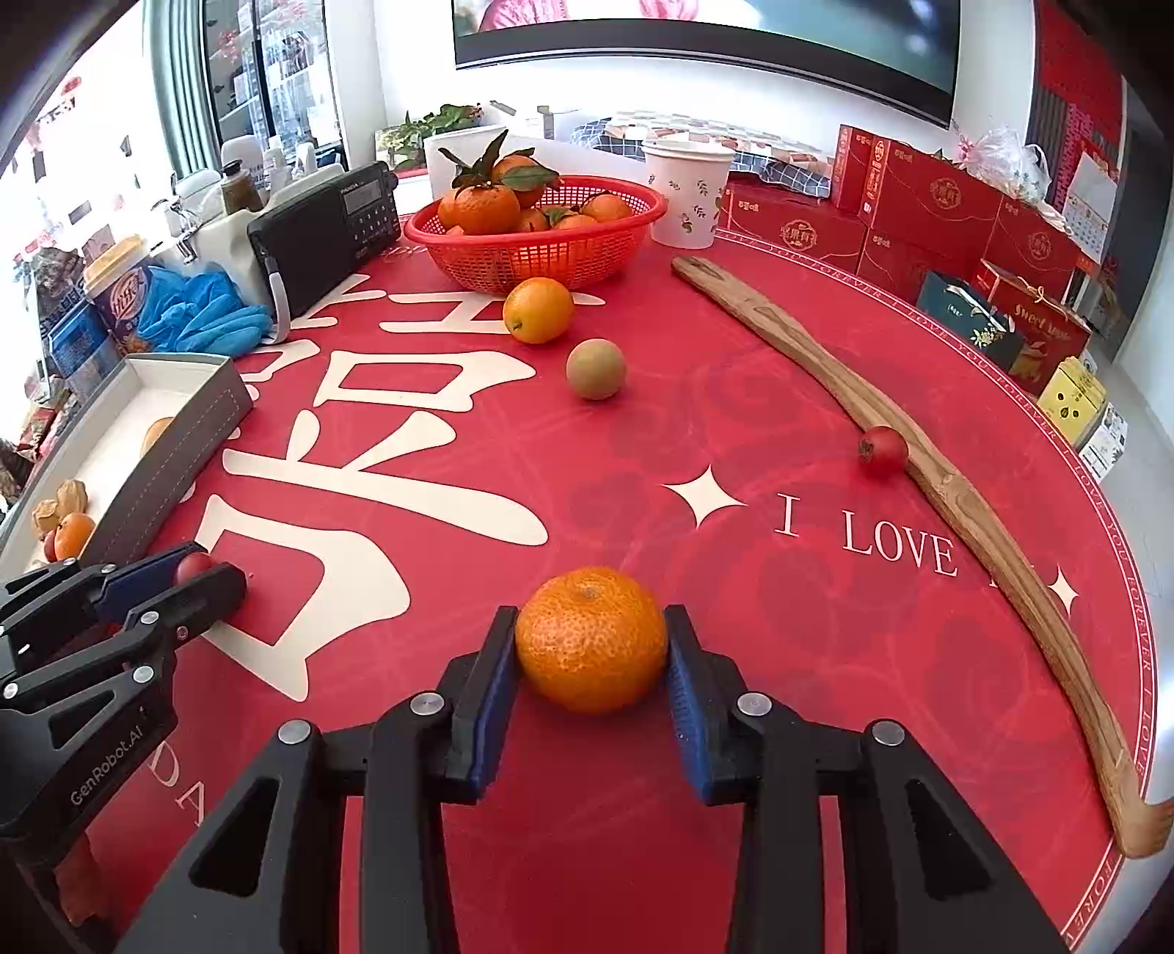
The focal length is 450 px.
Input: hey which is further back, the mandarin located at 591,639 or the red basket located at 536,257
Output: The red basket sits farther back.
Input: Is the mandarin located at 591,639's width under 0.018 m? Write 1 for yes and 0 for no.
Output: 0
